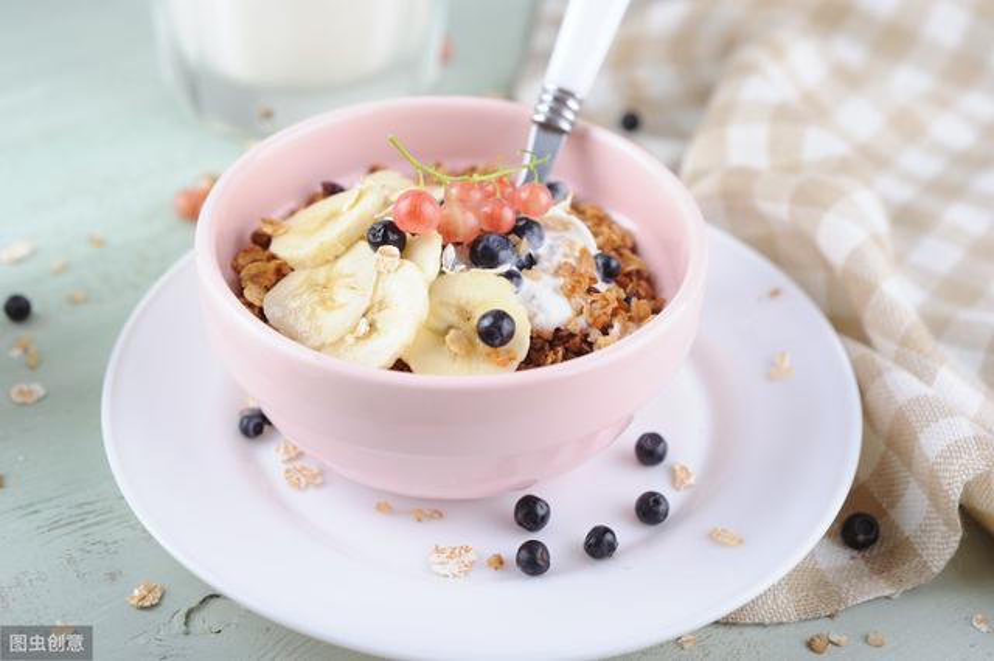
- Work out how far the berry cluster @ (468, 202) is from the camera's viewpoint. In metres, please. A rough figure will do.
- 0.48m
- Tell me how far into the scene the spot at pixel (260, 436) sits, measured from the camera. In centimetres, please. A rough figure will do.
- 49cm
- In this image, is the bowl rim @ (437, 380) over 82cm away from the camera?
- no
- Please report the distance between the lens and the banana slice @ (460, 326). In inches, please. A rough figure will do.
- 18in
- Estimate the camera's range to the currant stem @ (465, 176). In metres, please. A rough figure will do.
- 0.51m
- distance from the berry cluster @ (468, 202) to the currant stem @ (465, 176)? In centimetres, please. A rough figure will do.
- 3cm
